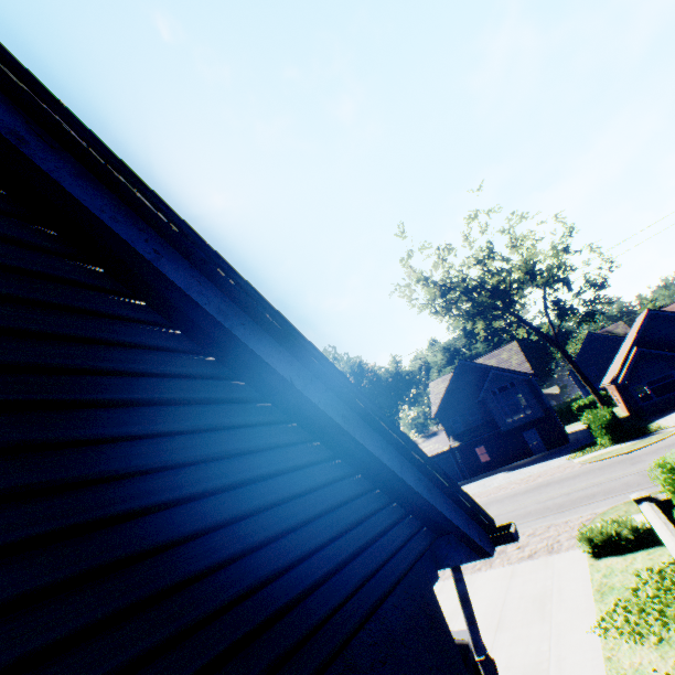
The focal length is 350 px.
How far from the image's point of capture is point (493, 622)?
28.2 ft

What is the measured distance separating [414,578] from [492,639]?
25.5 ft

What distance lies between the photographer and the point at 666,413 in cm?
2693

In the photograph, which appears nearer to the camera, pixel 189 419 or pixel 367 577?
pixel 189 419

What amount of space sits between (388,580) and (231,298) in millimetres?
2208

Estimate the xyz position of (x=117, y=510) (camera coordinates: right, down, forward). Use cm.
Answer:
(-87, 68, 140)

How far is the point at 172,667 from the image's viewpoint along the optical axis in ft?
4.23

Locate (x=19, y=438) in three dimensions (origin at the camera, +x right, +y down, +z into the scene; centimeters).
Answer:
(-114, 36, 127)

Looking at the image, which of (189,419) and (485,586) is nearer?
(189,419)

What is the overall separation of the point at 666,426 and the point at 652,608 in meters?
21.6

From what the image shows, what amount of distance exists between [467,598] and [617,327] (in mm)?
72528

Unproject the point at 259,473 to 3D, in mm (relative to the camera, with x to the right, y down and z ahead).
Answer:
(-451, 789, 2048)

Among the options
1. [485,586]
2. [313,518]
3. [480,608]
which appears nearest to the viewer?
[313,518]

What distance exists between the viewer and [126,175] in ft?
5.46

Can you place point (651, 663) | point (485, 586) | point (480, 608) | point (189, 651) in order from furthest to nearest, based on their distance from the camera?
point (485, 586) > point (480, 608) > point (651, 663) > point (189, 651)

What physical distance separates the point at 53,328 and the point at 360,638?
2.28 metres

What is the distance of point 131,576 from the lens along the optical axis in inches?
52.3

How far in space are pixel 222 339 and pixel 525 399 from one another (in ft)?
122

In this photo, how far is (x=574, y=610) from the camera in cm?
775

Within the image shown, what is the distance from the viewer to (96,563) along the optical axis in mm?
1268

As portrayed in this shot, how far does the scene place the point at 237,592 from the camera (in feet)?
5.27

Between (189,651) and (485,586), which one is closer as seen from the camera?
(189,651)

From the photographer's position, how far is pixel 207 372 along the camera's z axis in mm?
2125
